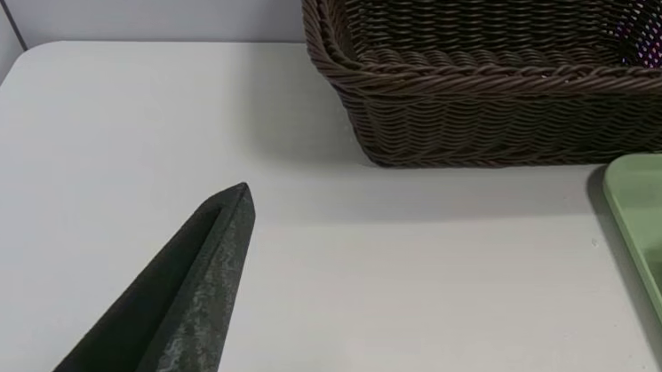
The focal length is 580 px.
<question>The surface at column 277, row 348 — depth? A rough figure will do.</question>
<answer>Depth: 30 centimetres.</answer>
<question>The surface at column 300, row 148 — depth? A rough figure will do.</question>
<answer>Depth: 41 centimetres.</answer>
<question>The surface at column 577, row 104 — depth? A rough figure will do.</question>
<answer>Depth: 33 centimetres.</answer>
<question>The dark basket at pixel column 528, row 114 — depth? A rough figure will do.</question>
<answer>Depth: 34 centimetres.</answer>
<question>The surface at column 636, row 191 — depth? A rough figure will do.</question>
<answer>Depth: 37 centimetres.</answer>
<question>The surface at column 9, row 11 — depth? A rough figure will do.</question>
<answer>Depth: 50 centimetres.</answer>
